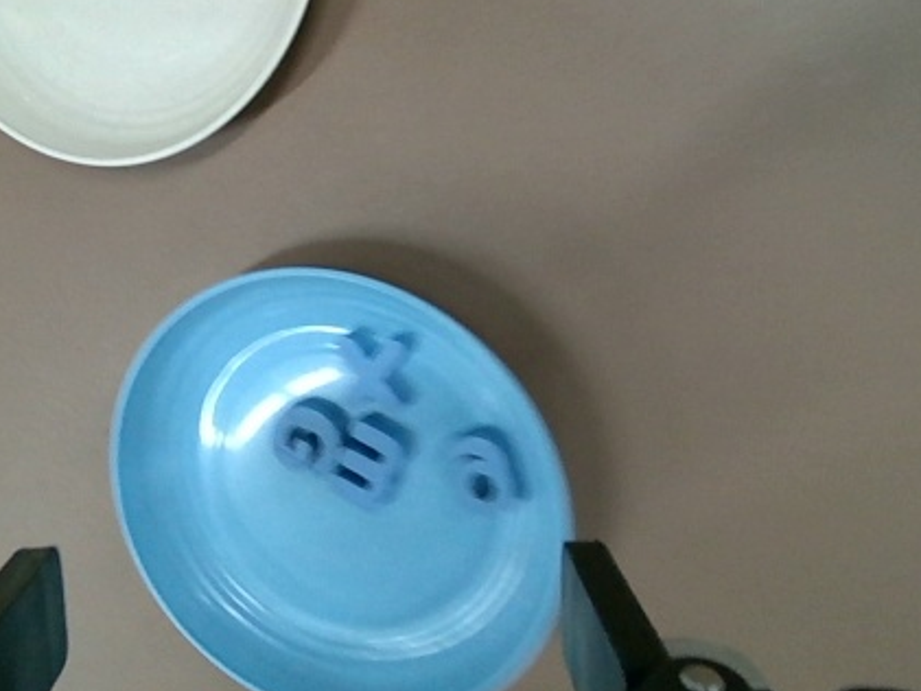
How far does the arm still need to advance before the fingertips are even with the plate at pixel 346,508 (inches)?
Only counting the approach direction, the plate at pixel 346,508 is forward of the fingertip plane by 6.5 inches.
How far across, left or right, is the plate at pixel 346,508 from the jaws (inches)?
In the left-right direction, the plate at pixel 346,508 is displaced from the claw by 0.1 inches to the right.
